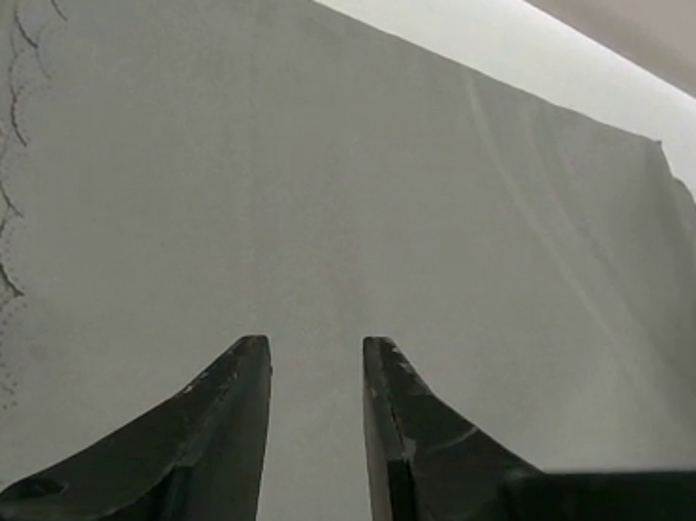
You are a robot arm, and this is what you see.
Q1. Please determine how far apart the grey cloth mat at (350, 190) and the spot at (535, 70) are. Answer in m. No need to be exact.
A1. 0.26

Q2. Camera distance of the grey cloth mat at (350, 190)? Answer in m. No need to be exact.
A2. 0.38

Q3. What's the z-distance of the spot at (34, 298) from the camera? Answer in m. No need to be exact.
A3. 0.26

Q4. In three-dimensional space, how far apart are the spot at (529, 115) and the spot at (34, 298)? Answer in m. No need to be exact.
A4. 0.35

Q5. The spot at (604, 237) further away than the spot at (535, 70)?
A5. No.

